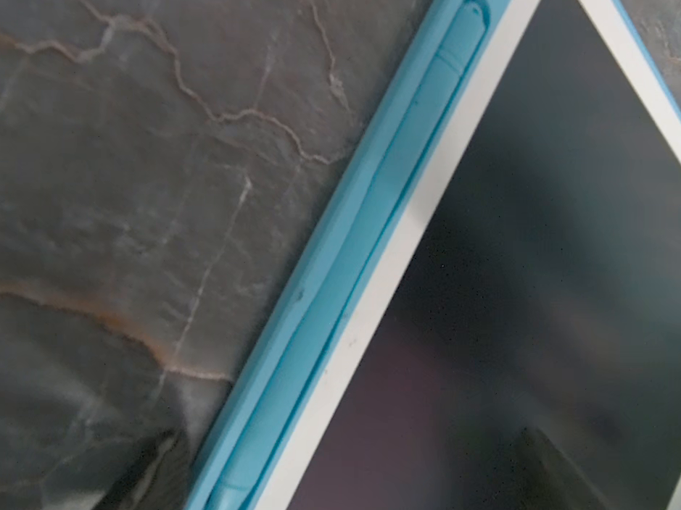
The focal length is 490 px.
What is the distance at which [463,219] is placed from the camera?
0.387 ft

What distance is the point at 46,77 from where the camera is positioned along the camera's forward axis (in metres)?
0.068

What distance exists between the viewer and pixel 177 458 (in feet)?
0.317

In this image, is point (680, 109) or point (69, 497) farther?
point (680, 109)

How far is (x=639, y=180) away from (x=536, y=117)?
0.069 metres

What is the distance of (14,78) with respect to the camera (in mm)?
66

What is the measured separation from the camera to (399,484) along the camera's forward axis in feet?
0.442

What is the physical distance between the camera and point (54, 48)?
0.067m

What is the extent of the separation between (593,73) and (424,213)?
0.221ft

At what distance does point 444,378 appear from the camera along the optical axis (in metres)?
0.132

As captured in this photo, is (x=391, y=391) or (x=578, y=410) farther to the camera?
(x=578, y=410)

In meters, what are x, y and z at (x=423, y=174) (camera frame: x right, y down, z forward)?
(0.019, -0.017, 0.108)

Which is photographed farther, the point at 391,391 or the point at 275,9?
the point at 391,391

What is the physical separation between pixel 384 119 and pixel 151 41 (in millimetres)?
48

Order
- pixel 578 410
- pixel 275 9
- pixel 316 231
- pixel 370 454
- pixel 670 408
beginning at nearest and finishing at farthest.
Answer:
pixel 275 9 → pixel 316 231 → pixel 370 454 → pixel 578 410 → pixel 670 408

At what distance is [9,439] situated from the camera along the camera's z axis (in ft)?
0.273

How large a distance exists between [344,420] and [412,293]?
0.103 ft

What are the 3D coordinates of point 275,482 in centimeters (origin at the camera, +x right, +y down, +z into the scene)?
(-1.4, 4.5, 11.1)

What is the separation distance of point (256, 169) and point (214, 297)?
0.024m

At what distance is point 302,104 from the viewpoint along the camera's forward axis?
0.300ft

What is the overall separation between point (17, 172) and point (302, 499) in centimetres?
8.7

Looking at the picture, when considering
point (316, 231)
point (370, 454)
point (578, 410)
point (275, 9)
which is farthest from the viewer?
point (578, 410)

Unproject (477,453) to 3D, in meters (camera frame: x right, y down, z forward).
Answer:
(0.040, 0.053, 0.150)
